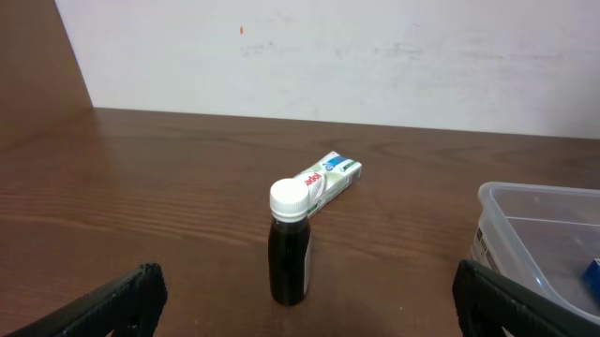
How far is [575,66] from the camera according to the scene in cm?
50.7

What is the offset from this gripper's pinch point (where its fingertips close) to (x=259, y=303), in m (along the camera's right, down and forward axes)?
(-0.037, 0.087, 0.176)

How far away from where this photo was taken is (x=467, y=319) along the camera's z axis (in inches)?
3.44

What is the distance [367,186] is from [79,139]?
0.509 m

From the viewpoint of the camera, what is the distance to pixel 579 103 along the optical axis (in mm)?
536

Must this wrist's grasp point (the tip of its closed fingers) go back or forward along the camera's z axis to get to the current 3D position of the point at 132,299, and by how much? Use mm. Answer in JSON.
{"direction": "back", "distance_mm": 17}

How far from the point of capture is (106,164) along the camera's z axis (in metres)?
0.468

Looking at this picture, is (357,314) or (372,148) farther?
(372,148)

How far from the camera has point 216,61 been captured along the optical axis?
0.585 m

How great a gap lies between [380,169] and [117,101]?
577mm

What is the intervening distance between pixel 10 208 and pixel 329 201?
1.308 feet

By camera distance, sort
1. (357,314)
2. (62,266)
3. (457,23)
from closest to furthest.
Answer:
(357,314), (62,266), (457,23)

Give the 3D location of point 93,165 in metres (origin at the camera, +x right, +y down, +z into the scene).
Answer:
(-0.321, -0.006, 0.464)

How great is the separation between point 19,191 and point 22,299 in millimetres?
206

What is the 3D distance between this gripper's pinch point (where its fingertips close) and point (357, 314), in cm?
19.9

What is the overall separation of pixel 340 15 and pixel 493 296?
0.529 meters

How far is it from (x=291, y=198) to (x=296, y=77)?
40.5cm

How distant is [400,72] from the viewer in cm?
55.0

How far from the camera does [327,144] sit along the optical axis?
1.746ft

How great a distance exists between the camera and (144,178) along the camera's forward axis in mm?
437

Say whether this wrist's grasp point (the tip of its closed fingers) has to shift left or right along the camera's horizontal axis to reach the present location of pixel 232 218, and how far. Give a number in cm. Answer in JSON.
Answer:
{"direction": "left", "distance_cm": 8.2}

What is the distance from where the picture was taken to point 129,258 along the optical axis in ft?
1.020

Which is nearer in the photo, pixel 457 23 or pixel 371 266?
pixel 371 266

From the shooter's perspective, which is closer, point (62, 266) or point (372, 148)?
point (62, 266)

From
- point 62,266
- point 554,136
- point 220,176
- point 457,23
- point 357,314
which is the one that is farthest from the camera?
point 554,136

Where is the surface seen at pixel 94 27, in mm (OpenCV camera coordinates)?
(-400, -274, 581)

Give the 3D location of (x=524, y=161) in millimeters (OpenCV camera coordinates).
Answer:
(366, -13, 496)
